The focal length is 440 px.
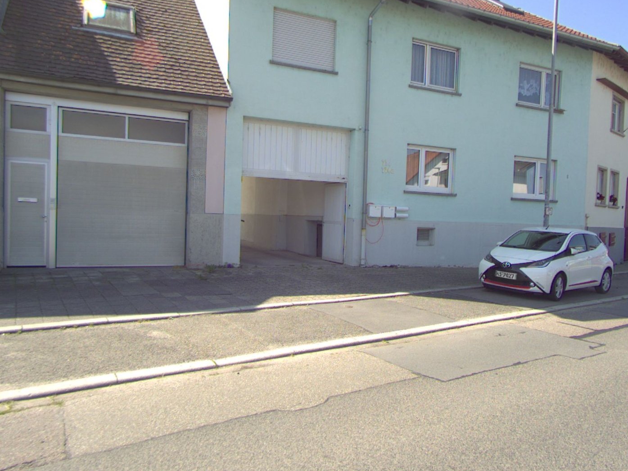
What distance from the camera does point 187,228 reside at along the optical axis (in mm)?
10126

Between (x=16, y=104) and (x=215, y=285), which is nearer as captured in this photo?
(x=215, y=285)

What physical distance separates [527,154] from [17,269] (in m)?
14.7

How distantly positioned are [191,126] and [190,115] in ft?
0.79

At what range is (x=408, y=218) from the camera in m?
12.9

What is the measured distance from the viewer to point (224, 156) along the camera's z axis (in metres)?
10.4

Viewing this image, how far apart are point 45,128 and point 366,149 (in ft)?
25.5

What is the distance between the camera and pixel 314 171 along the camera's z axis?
11.8m

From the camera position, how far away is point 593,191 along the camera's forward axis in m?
17.7

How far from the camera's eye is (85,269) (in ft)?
28.3

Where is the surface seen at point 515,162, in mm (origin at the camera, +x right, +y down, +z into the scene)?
(6806, -2371, 15499)

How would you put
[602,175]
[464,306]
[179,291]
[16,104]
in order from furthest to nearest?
[602,175] → [16,104] → [464,306] → [179,291]

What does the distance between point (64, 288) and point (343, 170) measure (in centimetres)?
759

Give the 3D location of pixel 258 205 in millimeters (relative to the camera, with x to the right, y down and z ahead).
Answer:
(-2073, -1057, 16139)

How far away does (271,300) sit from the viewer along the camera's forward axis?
7.45 m

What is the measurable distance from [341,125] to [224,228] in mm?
4278

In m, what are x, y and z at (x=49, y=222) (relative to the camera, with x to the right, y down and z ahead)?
(-5.72, -0.27, 9.20)

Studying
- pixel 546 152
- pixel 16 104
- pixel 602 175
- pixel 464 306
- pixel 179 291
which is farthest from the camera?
pixel 602 175

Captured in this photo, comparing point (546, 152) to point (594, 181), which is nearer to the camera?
point (546, 152)

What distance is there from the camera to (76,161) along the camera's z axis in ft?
30.7

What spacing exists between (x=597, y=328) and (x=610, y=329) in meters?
0.16

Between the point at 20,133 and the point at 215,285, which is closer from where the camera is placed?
the point at 215,285

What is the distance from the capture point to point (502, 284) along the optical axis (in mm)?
9802
